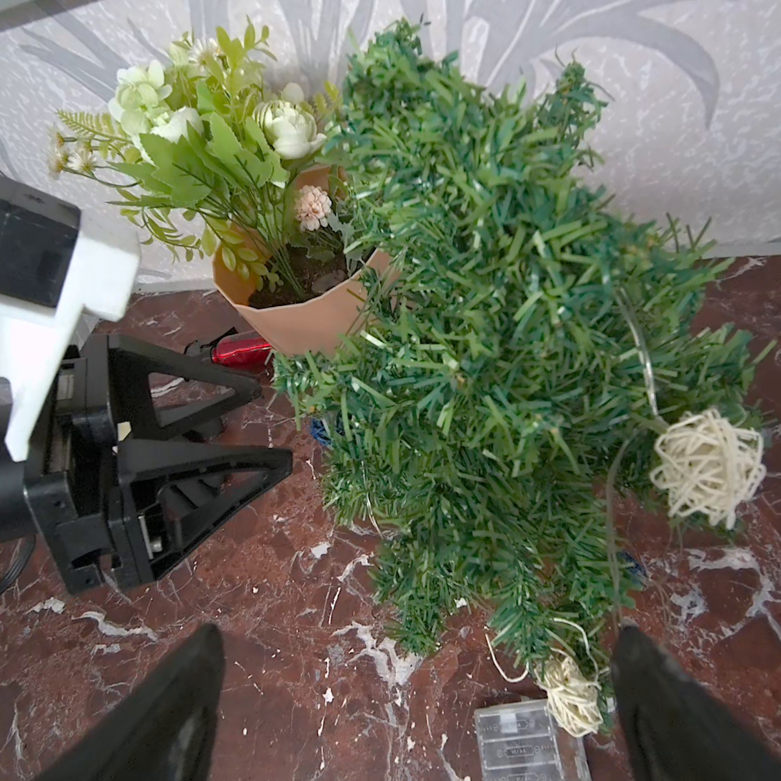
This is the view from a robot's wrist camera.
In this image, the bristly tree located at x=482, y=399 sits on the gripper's right.
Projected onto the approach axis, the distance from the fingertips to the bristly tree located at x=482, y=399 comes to 7.0 cm.
